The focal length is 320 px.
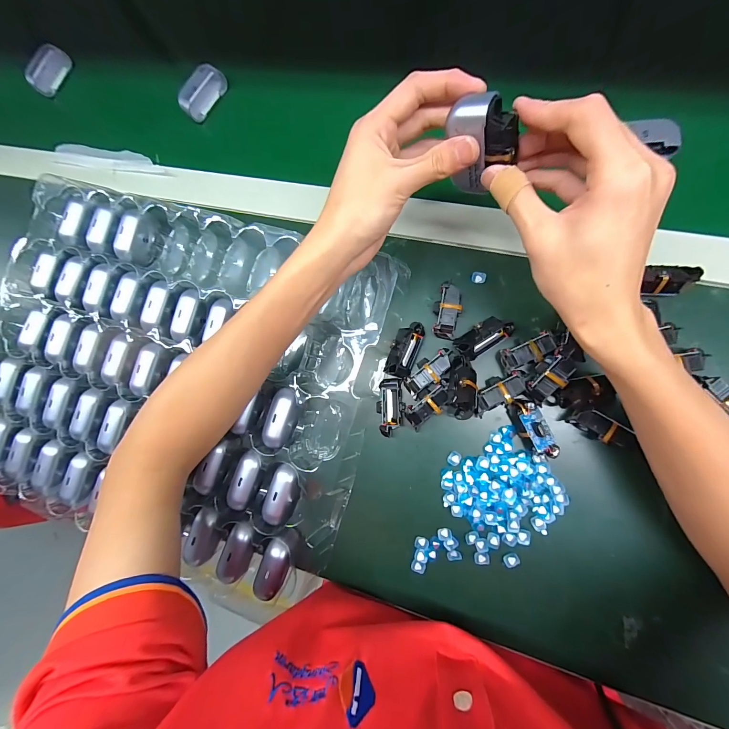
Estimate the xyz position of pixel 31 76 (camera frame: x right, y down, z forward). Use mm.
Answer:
(-440, -380, 428)

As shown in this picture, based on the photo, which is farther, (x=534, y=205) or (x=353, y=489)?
(x=353, y=489)

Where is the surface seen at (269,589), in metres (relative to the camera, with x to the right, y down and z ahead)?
(-0.087, 0.205, 0.295)

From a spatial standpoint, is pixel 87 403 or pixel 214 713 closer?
pixel 214 713

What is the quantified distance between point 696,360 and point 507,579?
241mm

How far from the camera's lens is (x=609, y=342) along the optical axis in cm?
20.3

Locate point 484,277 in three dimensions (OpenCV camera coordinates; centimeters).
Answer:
(11.6, -8.3, 31.2)

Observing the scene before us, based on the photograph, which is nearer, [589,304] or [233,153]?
[589,304]

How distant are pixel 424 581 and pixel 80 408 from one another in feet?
1.30

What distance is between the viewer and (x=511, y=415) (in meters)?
0.30

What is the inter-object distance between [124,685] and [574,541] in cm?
32.2

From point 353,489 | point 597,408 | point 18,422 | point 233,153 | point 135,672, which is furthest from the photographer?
point 233,153

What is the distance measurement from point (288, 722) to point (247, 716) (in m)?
0.02

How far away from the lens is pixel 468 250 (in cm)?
32.1

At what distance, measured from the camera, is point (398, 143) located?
0.798 ft

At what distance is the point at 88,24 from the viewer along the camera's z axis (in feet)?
2.45

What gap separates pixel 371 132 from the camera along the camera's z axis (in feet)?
0.73

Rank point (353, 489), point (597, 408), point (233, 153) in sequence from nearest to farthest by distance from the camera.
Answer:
point (597, 408), point (353, 489), point (233, 153)

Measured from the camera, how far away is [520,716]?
197 mm

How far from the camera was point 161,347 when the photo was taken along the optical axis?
0.34m

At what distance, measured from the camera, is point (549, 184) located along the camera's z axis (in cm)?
22.7

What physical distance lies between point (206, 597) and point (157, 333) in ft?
0.84

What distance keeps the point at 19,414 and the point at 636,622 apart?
634mm
